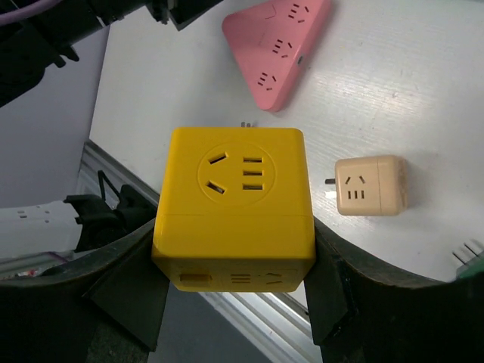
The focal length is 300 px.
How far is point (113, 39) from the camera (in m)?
0.633
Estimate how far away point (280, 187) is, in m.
0.114
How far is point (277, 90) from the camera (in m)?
0.364
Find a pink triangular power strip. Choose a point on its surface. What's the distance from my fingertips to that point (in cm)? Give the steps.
Where the fingertips would meet: at (237, 217), depth ~ 14.9 cm
Pink triangular power strip: at (271, 35), depth ~ 35.9 cm
Forward = object depth - fingertip depth = 35.9 - 14.9 = 21.0 cm
Right of the fingertips ~ 3.3 cm
Down from the fingertips ~ -19.3 cm
Distance = sqrt(forward**2 + right**2 + down**2) = sqrt(21.0**2 + 3.3**2 + (-19.3)**2) = 28.7 cm
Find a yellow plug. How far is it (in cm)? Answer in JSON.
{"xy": [234, 226], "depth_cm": 10.6}
